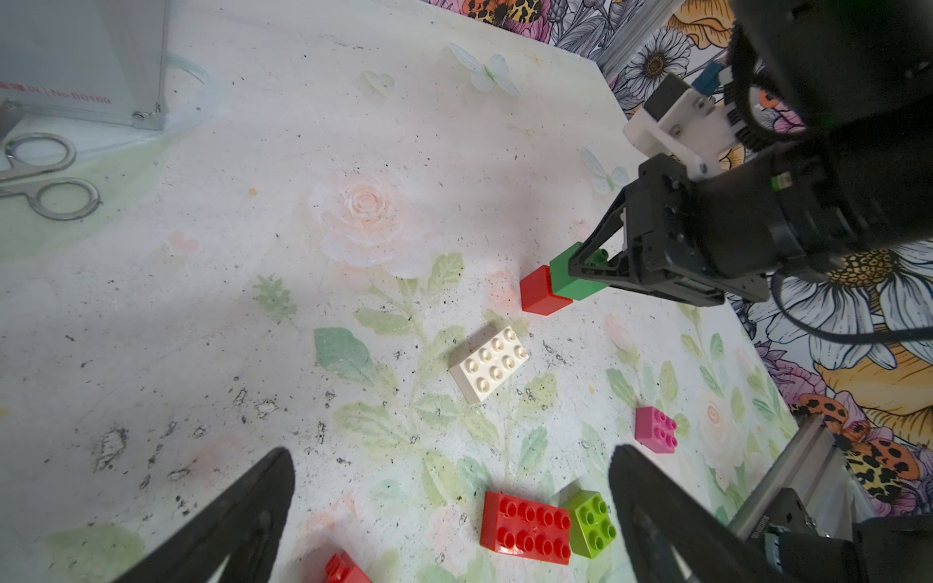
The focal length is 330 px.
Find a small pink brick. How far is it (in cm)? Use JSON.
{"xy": [656, 428], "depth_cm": 32.4}
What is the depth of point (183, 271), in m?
0.212
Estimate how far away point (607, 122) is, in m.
0.596
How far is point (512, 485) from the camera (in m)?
0.256
